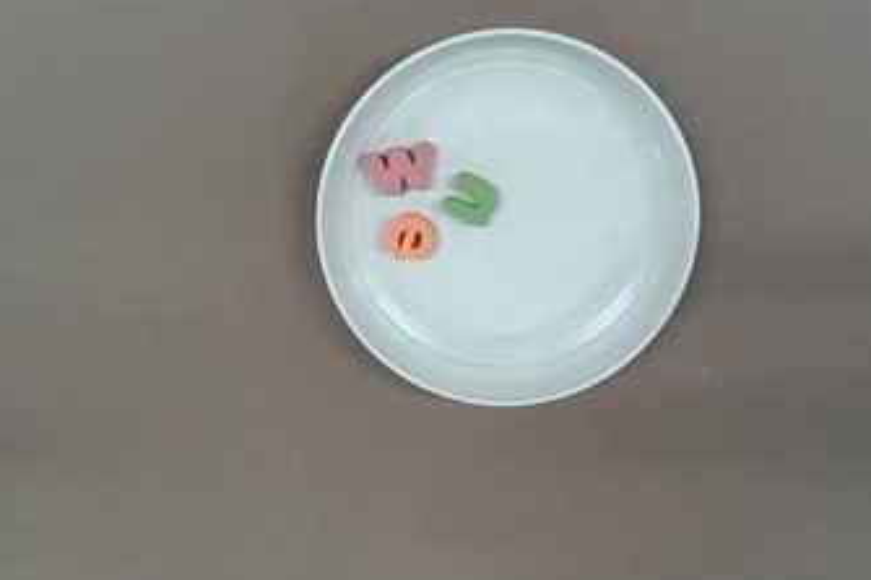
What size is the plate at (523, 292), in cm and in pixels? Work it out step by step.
True span ≈ 19.8 cm
Opposite edges: (315, 217), (698, 217)
Span in pixels = 698 - 315 = 383 px
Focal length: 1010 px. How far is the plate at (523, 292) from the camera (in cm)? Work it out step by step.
Distance from the camera = focal length * true span / span in pixels = 1010 * 19.8 / 383 = 52.2 cm
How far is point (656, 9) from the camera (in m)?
0.51
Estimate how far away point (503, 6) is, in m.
0.51
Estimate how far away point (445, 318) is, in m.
0.55
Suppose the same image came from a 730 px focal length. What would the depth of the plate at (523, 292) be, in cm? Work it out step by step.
Distance from the camera = focal length * true span / span in pixels = 730 * 19.8 / 383 = 37.7 cm
